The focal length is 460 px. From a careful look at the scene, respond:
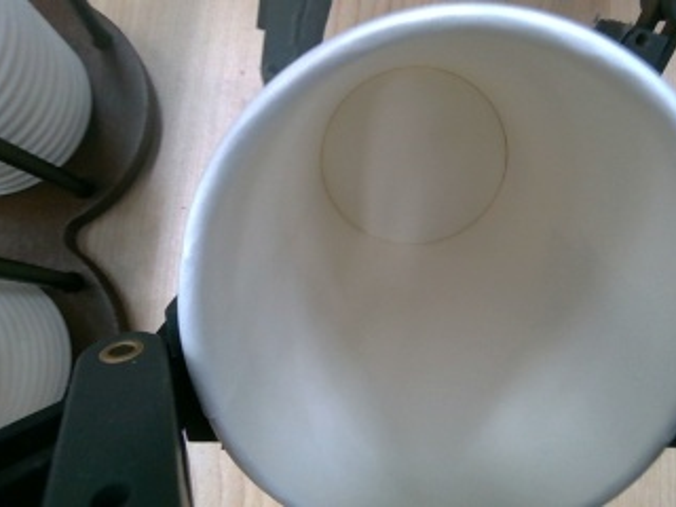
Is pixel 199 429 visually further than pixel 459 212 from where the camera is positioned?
No

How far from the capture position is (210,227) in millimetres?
64

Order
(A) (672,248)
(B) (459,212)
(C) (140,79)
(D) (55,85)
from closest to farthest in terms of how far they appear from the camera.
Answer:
(A) (672,248) → (B) (459,212) → (D) (55,85) → (C) (140,79)

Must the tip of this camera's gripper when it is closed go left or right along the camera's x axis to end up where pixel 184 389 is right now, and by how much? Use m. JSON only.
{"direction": "left", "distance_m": 0.041}

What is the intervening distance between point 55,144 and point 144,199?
3.7 cm

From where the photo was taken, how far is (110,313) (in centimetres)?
18.5

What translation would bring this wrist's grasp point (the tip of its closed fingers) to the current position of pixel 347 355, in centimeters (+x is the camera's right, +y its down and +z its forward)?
(-1.5, 1.5, -1.2)

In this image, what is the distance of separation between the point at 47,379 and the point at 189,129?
0.370 feet

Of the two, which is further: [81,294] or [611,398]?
[81,294]

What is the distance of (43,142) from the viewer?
6.86 inches

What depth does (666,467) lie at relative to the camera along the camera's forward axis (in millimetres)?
194

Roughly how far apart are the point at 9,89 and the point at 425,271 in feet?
0.47

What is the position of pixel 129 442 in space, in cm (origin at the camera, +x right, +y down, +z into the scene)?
(-2.4, 2.2, 5.5)

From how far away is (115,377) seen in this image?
0.07 m

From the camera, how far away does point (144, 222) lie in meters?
0.20

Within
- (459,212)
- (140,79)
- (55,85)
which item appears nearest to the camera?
(459,212)

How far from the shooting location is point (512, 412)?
0.283ft

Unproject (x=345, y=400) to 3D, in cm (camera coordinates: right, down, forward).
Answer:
(0.2, 2.9, 9.2)

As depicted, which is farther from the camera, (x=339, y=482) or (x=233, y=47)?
(x=233, y=47)

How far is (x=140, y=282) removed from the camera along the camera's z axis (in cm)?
19.7

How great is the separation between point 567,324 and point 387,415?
0.04 metres

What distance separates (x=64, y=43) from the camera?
0.613ft

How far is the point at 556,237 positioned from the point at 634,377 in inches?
1.38

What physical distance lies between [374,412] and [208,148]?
0.15 metres

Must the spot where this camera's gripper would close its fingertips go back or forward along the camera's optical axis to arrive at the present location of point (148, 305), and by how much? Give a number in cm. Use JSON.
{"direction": "forward", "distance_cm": 8.3}

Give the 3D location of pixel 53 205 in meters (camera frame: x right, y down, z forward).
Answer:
(-0.112, -0.019, 0.189)

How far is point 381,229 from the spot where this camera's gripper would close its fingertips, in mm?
41
